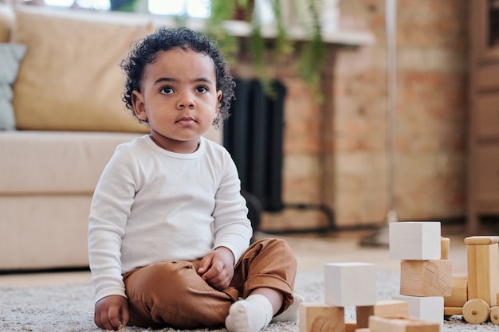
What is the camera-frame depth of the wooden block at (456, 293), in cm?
190.1
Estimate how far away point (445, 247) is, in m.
1.841
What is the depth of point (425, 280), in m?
1.741
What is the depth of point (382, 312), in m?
1.616
